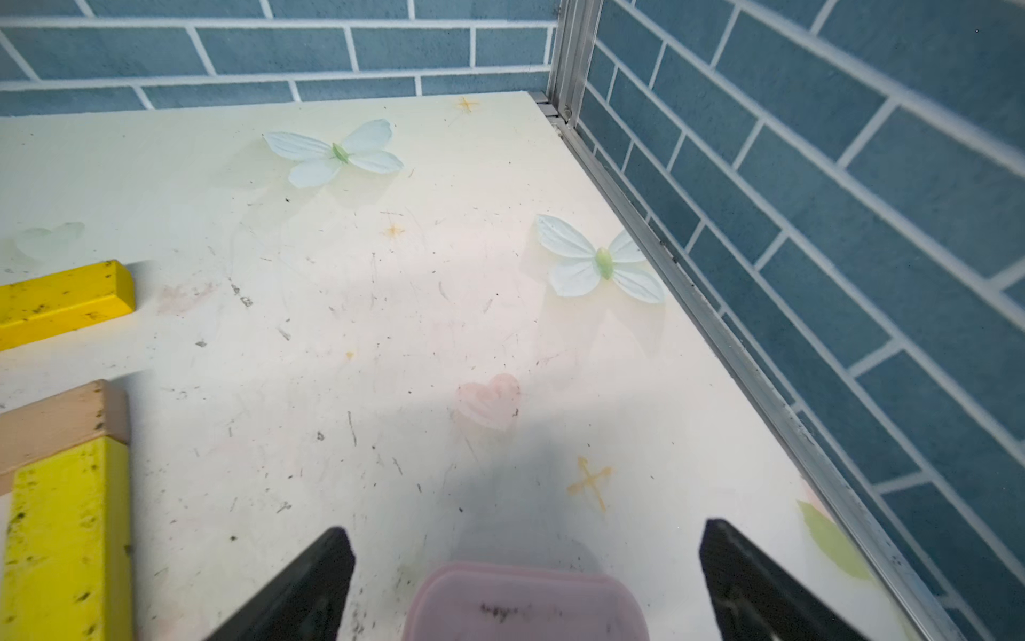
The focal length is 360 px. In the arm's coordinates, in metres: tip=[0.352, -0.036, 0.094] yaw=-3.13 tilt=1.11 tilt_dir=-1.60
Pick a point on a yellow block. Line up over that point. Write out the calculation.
Yellow block: pixel (97, 290)
Where the gripper would land: (505, 563)
Offset right in the image ≈ -0.227 m
Offset up in the image ≈ 0.116 m
Image right, in the arm's axes = (cos(yaw), sin(yaw)) = (cos(-3.13), sin(-3.13)) = (-1.000, -0.012)
Image up, in the arm's axes = (-sin(yaw), cos(yaw)) = (0.012, -1.000)
Move = offset right · image right + offset up · image up = -0.227 · (-1.000, -0.012) + 0.116 · (0.012, -1.000) = (0.228, -0.113) m
Target = tip + move = (0.352, -0.036) + (0.228, -0.113) = (0.580, -0.149) m
Length of the move = √(0.228² + (-0.113)²) = 0.254 m
Lined up to begin with (within 0.02 m)? 0.254 ≥ 0.02, so no
